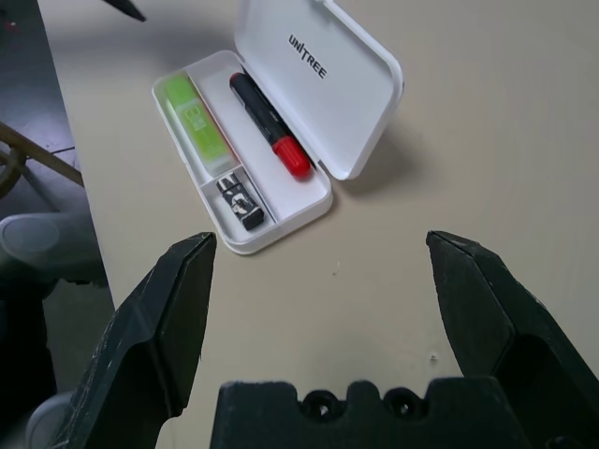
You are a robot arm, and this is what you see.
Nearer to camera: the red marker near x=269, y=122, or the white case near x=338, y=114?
The white case.
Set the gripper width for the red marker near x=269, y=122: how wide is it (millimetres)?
20 mm.
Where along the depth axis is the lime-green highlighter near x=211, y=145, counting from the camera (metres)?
0.296 m.
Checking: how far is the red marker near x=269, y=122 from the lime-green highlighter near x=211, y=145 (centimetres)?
5.0 cm.
